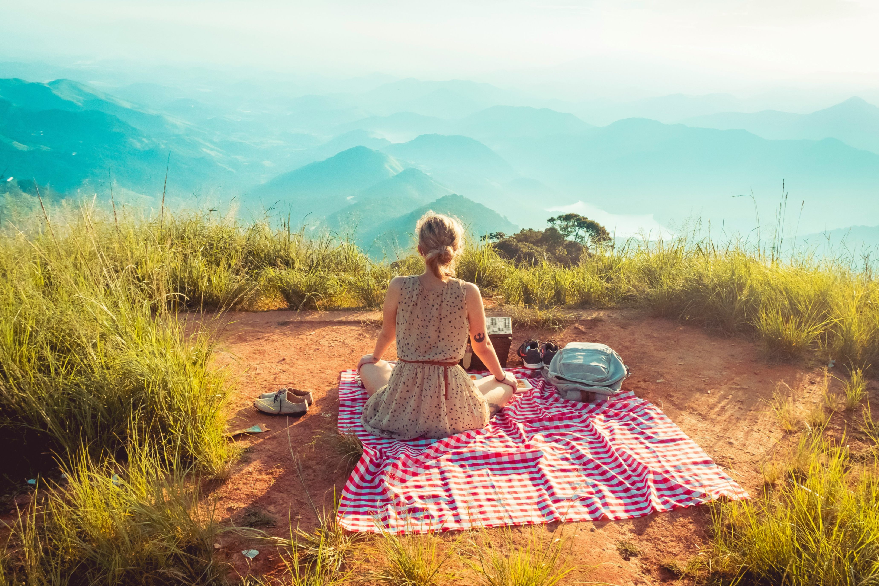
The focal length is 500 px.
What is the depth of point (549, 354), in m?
4.22
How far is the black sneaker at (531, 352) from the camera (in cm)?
418.0
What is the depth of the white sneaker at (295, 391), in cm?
354.7
